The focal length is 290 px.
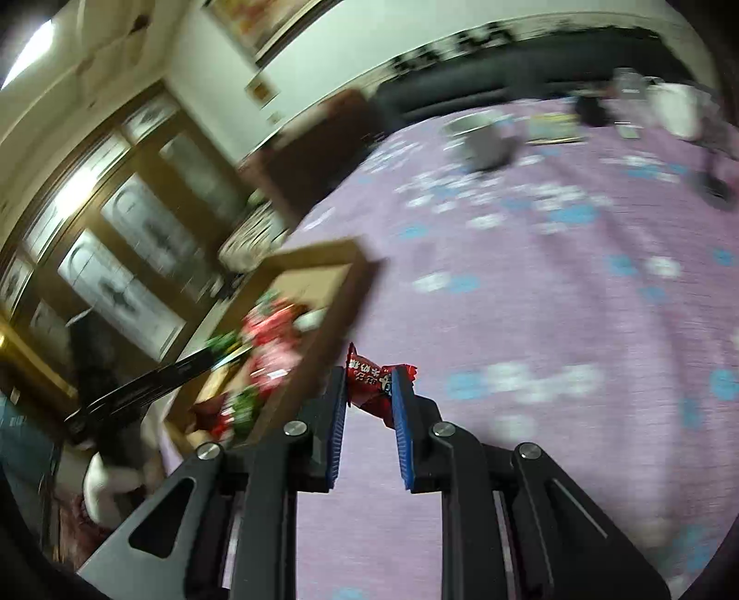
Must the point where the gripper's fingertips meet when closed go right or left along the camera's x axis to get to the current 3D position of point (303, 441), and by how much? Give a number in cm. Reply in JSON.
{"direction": "left", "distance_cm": 1.9}

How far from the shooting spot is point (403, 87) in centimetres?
118.7

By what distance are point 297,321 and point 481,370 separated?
0.182 m

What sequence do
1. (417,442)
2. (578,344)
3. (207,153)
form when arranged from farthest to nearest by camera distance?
1. (207,153)
2. (578,344)
3. (417,442)

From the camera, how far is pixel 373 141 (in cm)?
151.7

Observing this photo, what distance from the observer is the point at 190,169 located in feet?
7.956

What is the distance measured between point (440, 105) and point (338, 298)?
1.378 metres

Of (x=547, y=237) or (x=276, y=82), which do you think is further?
(x=276, y=82)

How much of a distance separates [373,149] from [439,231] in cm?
135.3

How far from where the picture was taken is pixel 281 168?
1233 millimetres

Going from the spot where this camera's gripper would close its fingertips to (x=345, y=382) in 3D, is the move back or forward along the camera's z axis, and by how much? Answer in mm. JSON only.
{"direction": "back", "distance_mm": 19}

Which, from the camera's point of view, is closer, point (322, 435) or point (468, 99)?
point (322, 435)

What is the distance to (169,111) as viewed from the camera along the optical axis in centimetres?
203.4

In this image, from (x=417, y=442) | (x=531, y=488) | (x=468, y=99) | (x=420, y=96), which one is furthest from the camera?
(x=420, y=96)

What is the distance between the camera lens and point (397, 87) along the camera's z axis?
3.972ft

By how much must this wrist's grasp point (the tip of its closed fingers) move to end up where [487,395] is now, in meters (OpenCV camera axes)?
(0.076, 0.022, 0.035)

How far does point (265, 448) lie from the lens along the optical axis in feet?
0.221

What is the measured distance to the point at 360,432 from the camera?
0.195m

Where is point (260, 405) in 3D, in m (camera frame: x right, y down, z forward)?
(-0.096, 0.090, 0.232)

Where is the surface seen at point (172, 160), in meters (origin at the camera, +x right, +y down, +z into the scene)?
(-2.086, -1.545, 2.242)

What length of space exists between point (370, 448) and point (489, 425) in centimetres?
8.3

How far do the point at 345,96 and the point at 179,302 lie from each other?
2.530 m

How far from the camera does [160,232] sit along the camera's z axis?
231.1 cm

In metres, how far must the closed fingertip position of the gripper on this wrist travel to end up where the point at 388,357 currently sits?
0.099

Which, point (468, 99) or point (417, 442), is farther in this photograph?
point (468, 99)

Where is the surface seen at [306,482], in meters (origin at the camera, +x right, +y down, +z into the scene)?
(-0.016, 0.048, 0.065)

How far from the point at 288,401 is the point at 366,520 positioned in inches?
4.50
